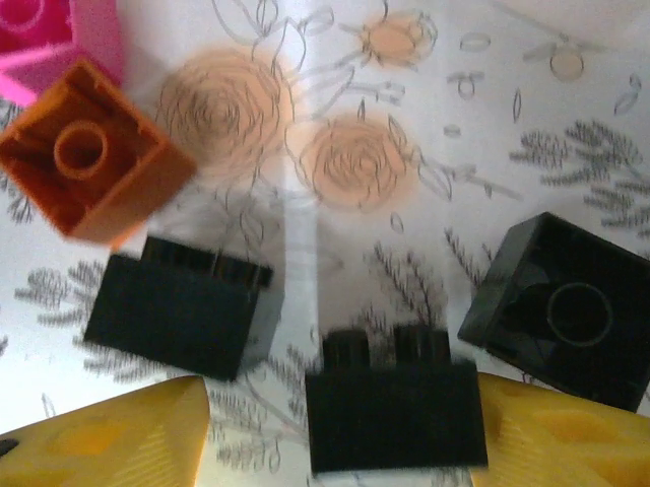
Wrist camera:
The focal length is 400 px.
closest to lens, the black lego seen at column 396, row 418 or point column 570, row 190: black lego seen at column 396, row 418
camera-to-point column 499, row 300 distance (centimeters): 8.6
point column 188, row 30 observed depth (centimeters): 11.8
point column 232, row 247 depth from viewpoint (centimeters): 10.9
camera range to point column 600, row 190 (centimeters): 10.4
